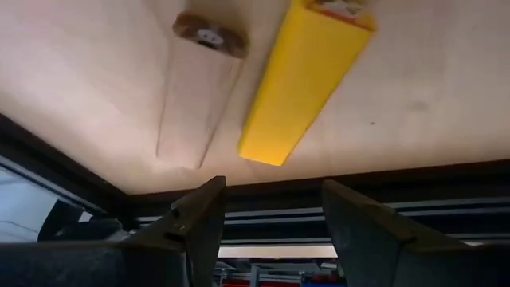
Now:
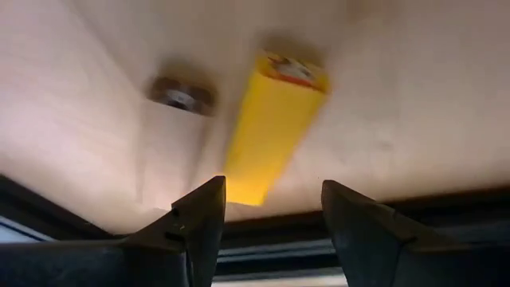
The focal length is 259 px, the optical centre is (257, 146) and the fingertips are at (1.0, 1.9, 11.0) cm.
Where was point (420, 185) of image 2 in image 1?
[451, 153]
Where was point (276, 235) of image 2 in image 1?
[293, 199]
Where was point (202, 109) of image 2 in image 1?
[233, 51]
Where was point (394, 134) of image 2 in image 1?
[435, 94]
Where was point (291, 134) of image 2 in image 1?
[324, 85]
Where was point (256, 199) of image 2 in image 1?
[277, 160]
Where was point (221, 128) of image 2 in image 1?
[249, 78]
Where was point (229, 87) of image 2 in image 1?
[262, 29]
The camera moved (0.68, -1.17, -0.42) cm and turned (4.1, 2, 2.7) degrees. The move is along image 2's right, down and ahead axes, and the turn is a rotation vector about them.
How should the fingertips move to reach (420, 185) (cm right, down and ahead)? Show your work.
Same point in image 1: (451, 153)
Lens distortion: small
Corrected for the turn = (451, 153) rotated by (-4.1, -2, -2.7) degrees = (438, 162)
Disparity in y = 162 - 185 = -23 px
Pixels from centre = 162 - 146 = 16 px
Depth = (focal length × move down - pixels from centre × move ahead) / disparity = (259 × (-1.17) - 16 × (-0.42)) / (-23) = (-303.03 - (-6.72)) / (-23) = -296.31 / (-23) = 12.9 cm
Right of the camera = (x - centre x) × depth / focal length = (420 - 257) × 12.9 / 259 = 8.1 cm
Down from the camera = (y - centre y) × depth / focal length = (185 - 146) × 12.9 / 259 = 1.9 cm
Offset = (right, down, depth) - fingertips = (8.1, 1.9, 12.9) - (1.0, 1.9, 11.0) = (7.1, 0.0, 1.9) cm
If I closed now, would that point be between the fingertips? no
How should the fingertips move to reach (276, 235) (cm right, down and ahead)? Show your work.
Same point in image 1: (293, 199)
Lens distortion: small
Corrected for the turn = (293, 199) rotated by (-4.1, -2, -2.7) degrees = (287, 217)
Disparity in y = 217 - 235 = -18 px
Pixels from centre = 217 - 146 = 71 px
Depth = (focal length × move down - pixels from centre × move ahead) / disparity = (259 × (-1.17) - 71 × (-0.42)) / (-18) = (-303.03 - (-29.82)) / (-18) = -273.21 / (-18) = 15.2 cm
Right of the camera = (x - centre x) × depth / focal length = (276 - 257) × 15.2 / 259 = 1.1 cm
Down from the camera = (y - centre y) × depth / focal length = (235 - 146) × 15.2 / 259 = 5.2 cm
Offset = (right, down, depth) - fingertips = (1.1, 5.2, 15.2) - (1.0, 1.9, 11.0) = (0.1, 3.3, 4.2) cm
If I closed now, would that point be between the fingertips? no
